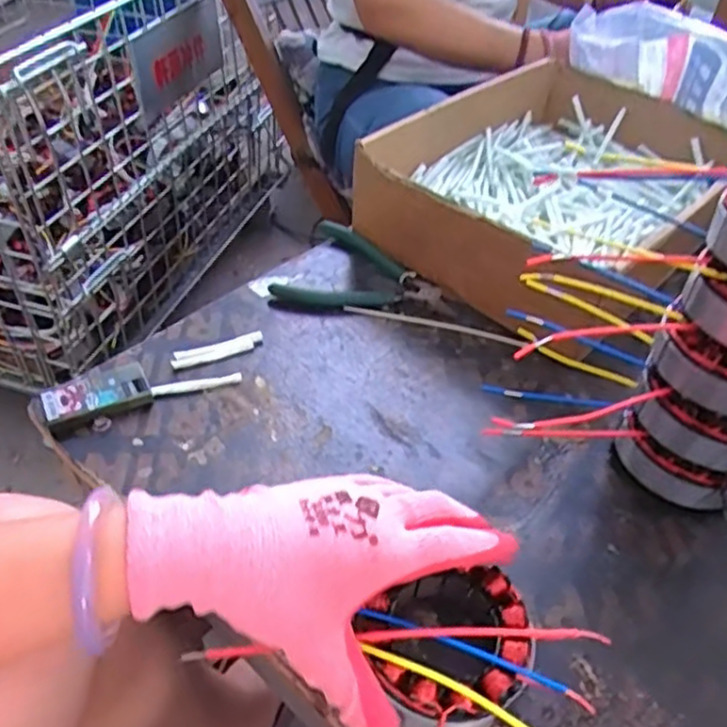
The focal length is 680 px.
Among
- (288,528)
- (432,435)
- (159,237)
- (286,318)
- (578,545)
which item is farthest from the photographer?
(159,237)

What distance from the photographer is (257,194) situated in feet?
4.84

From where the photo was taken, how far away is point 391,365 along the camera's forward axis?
0.51 meters

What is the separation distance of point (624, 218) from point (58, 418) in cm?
47.6

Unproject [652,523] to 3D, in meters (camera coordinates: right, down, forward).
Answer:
(0.181, 0.100, 0.428)

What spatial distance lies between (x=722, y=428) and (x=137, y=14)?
1.14 meters

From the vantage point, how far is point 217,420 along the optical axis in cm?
45.6

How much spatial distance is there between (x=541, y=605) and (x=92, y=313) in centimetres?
86.1

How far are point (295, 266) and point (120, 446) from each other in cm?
21.8

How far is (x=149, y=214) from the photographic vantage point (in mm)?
1089

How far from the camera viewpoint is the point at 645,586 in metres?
0.40

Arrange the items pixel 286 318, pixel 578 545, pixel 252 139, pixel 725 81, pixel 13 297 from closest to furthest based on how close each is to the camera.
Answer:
1. pixel 578 545
2. pixel 286 318
3. pixel 725 81
4. pixel 13 297
5. pixel 252 139

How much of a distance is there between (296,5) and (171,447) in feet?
3.19

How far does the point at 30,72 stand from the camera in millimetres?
803

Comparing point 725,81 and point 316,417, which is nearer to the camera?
point 316,417

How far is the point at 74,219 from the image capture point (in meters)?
1.04

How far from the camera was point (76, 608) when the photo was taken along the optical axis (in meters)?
0.28

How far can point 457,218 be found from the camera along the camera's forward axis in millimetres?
524

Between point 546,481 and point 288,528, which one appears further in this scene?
point 546,481

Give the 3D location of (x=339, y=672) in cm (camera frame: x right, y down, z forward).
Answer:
(-1.1, 13.7, 30.3)

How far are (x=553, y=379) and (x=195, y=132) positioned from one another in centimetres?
88.8

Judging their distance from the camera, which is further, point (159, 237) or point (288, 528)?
point (159, 237)

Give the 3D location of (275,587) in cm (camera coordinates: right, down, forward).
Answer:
(-3.7, 9.5, 28.8)
